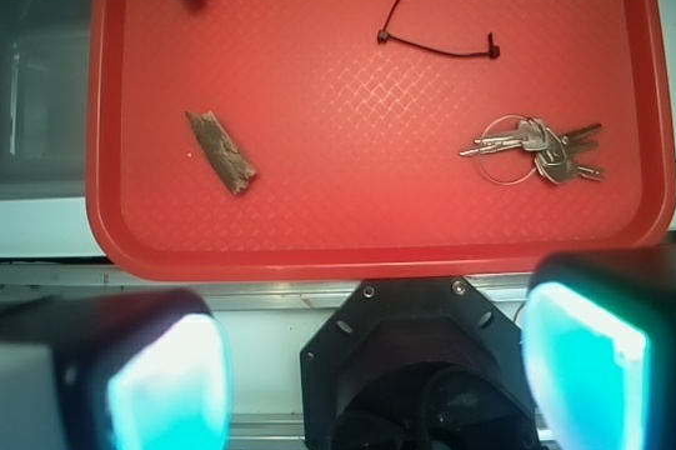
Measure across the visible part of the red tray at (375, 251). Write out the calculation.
Physical size ≈ 40.9 cm
Edges: (90, 74), (663, 66)
Size in the image = √((663 - 90)² + (74 - 66)²) = 573 px
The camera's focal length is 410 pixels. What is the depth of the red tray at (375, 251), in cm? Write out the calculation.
Distance from the camera = focal length × physical size / size in the image = 410 × 40.9 / 573 = 29.3 cm
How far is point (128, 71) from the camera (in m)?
0.293
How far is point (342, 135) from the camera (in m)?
0.290
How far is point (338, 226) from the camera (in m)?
0.285
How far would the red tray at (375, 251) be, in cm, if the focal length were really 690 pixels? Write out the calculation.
Distance from the camera = focal length × physical size / size in the image = 690 × 40.9 / 573 = 49.3 cm
